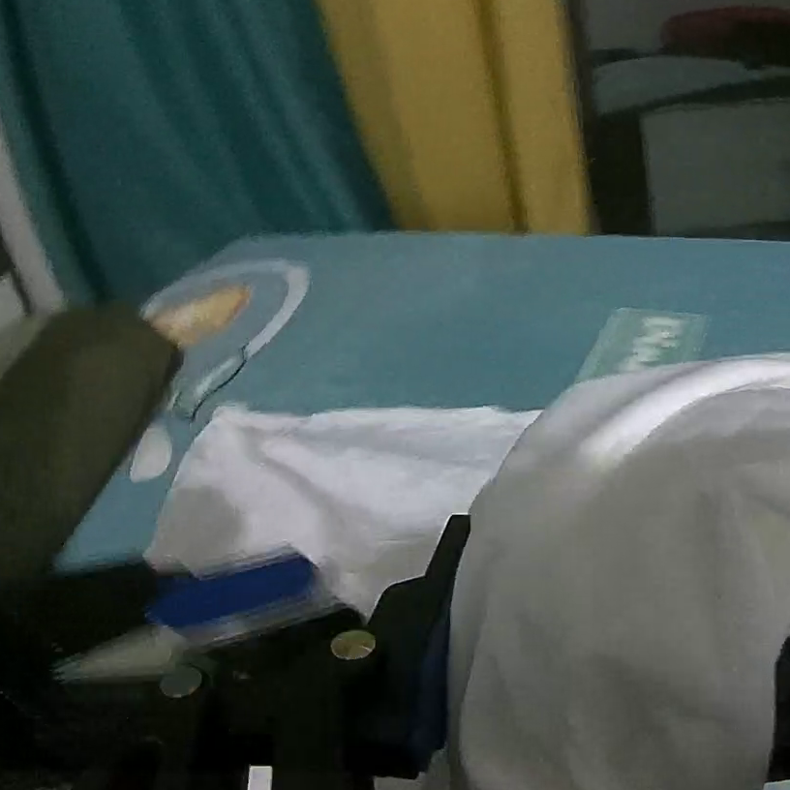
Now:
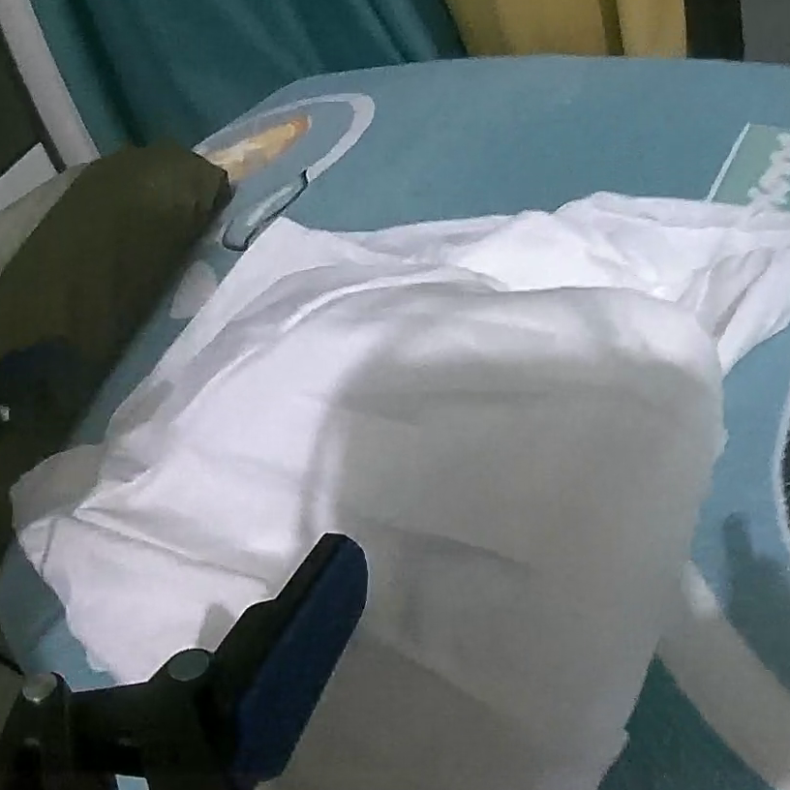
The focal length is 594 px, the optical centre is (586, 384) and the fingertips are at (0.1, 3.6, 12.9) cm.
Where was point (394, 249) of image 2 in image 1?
[322, 444]
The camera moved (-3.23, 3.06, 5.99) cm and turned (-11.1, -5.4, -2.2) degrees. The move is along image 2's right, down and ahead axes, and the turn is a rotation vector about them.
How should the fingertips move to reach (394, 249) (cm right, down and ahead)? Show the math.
Match in image 1: (322, 444)
Lens distortion: too large to triangulate
Estimated depth: about 28.2 cm
Right of the camera: about -9.7 cm
Down from the camera: about -6.8 cm
From the fingertips = (right, down, depth) - fingertips = (-9.7, -6.8, 28.2) - (0.1, 3.6, 12.9) = (-9.8, -10.4, 15.3) cm
Between the fingers? no
